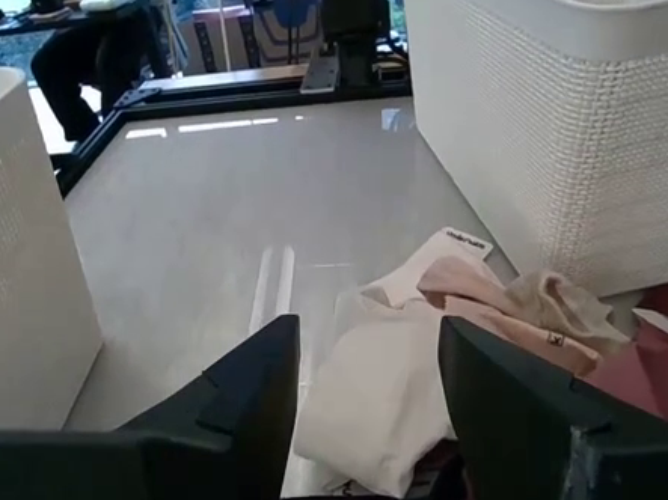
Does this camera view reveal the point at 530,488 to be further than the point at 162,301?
No

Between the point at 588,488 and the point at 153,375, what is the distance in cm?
35.2

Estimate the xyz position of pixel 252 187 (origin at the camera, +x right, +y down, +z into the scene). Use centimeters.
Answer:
(-9.3, -7.1, 55.4)

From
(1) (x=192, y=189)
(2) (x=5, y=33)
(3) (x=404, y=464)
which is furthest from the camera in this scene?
(2) (x=5, y=33)

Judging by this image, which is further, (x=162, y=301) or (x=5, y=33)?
(x=5, y=33)

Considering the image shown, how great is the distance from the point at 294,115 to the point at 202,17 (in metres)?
2.558

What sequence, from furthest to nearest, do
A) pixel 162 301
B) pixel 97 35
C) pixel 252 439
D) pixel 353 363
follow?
pixel 97 35, pixel 162 301, pixel 353 363, pixel 252 439

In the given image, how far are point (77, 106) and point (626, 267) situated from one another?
8.320 ft

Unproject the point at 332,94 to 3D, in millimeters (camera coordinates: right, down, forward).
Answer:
(-3, -224, 705)

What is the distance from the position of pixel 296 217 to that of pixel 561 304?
0.276 m

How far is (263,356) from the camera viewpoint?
8.0 cm

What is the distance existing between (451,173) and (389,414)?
0.325 m

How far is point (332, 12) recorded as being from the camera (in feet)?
2.058

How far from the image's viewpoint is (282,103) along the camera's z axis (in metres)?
0.716

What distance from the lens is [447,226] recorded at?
0.465 m

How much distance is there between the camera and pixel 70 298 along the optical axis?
0.329 metres

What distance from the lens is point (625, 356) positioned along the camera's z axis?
21.0 cm

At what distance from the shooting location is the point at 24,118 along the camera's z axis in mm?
263

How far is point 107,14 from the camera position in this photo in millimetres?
1772

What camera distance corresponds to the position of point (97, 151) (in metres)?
0.666

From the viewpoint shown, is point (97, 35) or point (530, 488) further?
point (97, 35)

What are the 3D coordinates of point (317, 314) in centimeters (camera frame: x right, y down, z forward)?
(-1.4, 5.2, 39.2)
